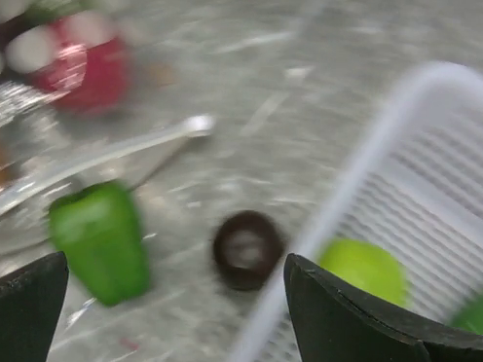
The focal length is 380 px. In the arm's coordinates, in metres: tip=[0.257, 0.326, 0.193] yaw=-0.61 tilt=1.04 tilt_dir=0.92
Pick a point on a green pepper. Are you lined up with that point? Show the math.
Green pepper: pixel (94, 222)
Spot straight below the gripper: (167, 272)
Gap right in the image: about -0.052 m
Gap up in the image: about 0.032 m
Image right, in the arm's axes = (cos(yaw), sin(yaw)) = (cos(-0.61), sin(-0.61)) = (0.820, -0.573)
Image up, in the arm's axes = (-sin(yaw), cos(yaw)) = (0.573, 0.820)
Move = gap right * image right + gap up * image up = -0.052 * (0.820, -0.573) + 0.032 * (0.573, 0.820) = (-0.024, 0.056) m
Goal = tip + move = (0.257, 0.326) + (-0.024, 0.056) = (0.233, 0.382) m
Distance to move = sqrt((-0.024)^2 + 0.056^2) = 0.061 m
Lined up (within 0.02 m)? 0.061 >= 0.02, so no
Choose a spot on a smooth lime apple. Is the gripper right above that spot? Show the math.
Smooth lime apple: pixel (362, 264)
Spot straight below the gripper: (167, 272)
Gap right in the image: about 0.139 m
Gap up in the image: about 0.005 m
Image right, in the arm's axes = (cos(yaw), sin(yaw)) = (cos(-0.61), sin(-0.61)) = (0.820, -0.573)
Image up, in the arm's axes = (-sin(yaw), cos(yaw)) = (0.573, 0.820)
Move = gap right * image right + gap up * image up = 0.139 * (0.820, -0.573) + 0.005 * (0.573, 0.820) = (0.117, -0.076) m
Goal = tip + move = (0.257, 0.326) + (0.117, -0.076) = (0.374, 0.250) m
Distance to move = sqrt(0.117^2 + (-0.076)^2) = 0.140 m
Lined up (within 0.02 m)? 0.140 >= 0.02, so no
